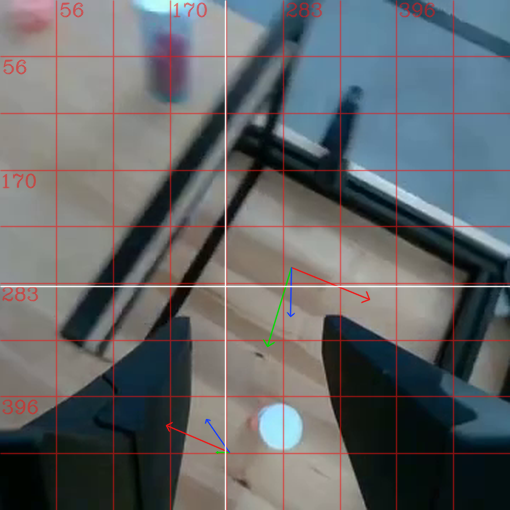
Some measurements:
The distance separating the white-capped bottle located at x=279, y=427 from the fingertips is 18.9 cm.
